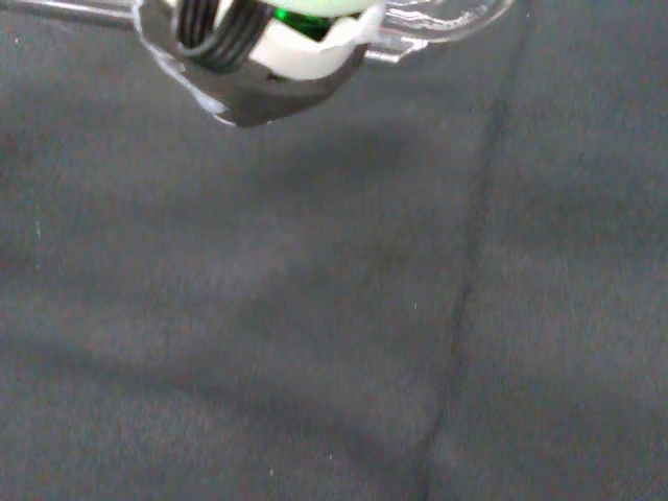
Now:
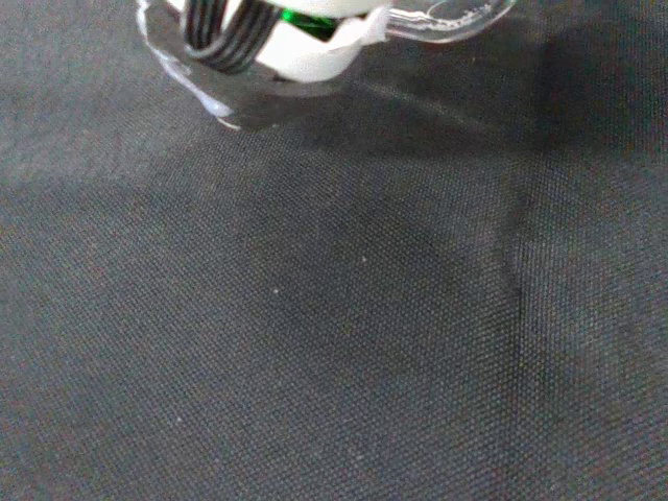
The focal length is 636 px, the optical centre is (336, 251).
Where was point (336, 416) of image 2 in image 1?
out of view
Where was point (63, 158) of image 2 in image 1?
[128, 337]
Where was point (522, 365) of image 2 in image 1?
out of view
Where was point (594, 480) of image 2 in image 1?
out of view
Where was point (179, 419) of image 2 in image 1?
out of view
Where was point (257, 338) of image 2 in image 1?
out of view
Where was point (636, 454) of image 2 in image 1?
out of view
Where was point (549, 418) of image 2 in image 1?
out of view
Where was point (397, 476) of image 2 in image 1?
out of view
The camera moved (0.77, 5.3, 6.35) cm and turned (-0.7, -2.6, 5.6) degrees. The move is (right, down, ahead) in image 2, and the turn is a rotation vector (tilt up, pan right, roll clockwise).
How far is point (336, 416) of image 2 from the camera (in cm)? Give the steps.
Same point in image 1: out of view, so can't triangulate
Depth ≈ 10.5 cm
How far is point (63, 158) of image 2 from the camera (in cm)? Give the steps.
Same point in image 1: (128, 337)
Lens distortion: small
Corrected for the turn = (128, 337) rotated by (0.7, 2.6, -5.6) degrees = (169, 346)
Shift in y = 346 − 158 = 188 px
Pixels from centre = 346 − 251 = 95 px
Depth = (focal length × move down − pixels from centre × move ahead) / shift = (636 × 5.3 − 95 × 6.35) / 188 = (3370.8 − 603.25) / 188 = 2767.55 / 188 = 14.7 cm
